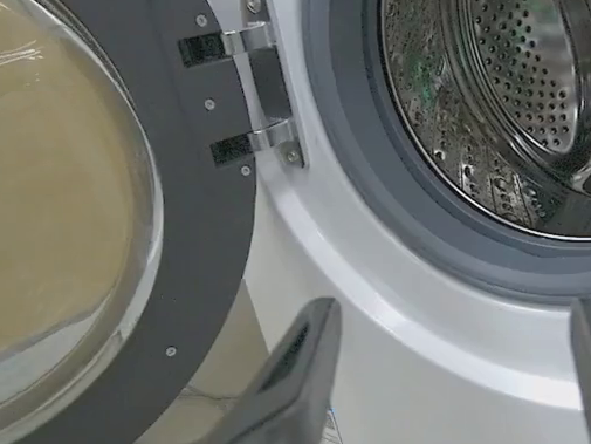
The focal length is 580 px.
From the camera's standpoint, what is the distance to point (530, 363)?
42.1cm

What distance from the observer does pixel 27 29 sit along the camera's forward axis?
42.4 centimetres

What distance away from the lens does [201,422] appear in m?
0.88

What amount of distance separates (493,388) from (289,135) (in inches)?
10.51

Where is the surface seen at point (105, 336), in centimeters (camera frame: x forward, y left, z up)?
(48.2, 14.1, -8.9)

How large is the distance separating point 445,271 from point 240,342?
0.64 m

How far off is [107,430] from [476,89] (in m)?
0.58

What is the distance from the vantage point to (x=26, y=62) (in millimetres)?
427

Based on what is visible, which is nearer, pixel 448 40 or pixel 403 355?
pixel 403 355

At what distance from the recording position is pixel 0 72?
0.42 meters

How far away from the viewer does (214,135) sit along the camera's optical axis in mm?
477

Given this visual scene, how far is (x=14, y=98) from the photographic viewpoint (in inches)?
16.82

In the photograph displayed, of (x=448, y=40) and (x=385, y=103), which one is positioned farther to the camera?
(x=448, y=40)

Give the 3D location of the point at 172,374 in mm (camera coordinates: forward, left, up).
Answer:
(512, 100, -128)

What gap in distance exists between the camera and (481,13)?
731 millimetres

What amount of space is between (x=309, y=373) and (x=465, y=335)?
397 mm

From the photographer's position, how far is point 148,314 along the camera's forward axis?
0.49 metres

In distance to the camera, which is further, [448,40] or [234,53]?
[448,40]

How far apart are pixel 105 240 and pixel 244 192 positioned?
4.19 inches

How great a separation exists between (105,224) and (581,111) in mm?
547

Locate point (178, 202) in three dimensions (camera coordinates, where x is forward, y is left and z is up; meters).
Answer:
(0.480, 0.086, 0.014)
